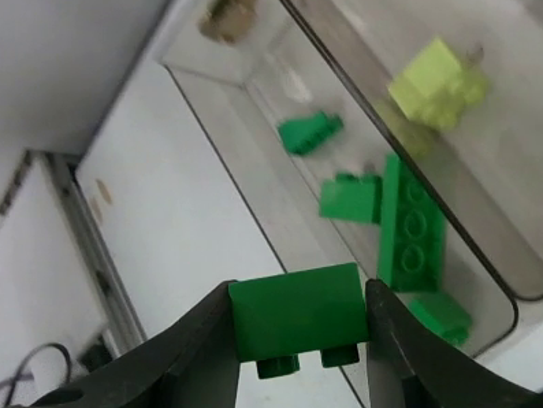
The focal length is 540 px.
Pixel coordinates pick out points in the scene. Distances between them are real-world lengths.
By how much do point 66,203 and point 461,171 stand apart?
1.303 feet

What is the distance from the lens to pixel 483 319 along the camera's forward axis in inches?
9.34

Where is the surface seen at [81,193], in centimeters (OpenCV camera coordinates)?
(-17.4, -0.9, 51.8)

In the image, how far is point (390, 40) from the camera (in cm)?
28.1

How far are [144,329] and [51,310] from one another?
0.140 m

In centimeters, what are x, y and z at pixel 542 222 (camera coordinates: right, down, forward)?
(11.6, 0.8, 22.2)

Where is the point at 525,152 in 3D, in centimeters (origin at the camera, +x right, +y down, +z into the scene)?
(11.2, -2.3, 22.9)

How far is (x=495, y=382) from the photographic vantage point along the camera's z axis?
2.94 inches

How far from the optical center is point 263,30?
0.329 meters

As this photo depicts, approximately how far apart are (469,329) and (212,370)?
0.568 ft

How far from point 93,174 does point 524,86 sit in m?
0.365

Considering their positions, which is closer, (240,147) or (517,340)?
(517,340)

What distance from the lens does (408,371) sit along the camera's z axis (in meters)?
0.081

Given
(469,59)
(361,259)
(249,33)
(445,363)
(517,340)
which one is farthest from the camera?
(249,33)

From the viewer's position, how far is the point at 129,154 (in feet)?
1.460

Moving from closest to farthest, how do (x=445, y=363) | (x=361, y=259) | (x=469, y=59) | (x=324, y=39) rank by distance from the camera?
(x=445, y=363) → (x=469, y=59) → (x=361, y=259) → (x=324, y=39)

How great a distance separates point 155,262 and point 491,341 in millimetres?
261

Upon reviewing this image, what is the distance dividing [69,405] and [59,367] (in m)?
0.474

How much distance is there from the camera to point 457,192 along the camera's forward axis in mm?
235

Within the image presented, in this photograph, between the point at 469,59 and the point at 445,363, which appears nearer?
the point at 445,363

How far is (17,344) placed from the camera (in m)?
0.560

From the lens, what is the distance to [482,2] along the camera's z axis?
24.7cm

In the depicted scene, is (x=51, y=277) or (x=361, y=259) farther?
(x=51, y=277)
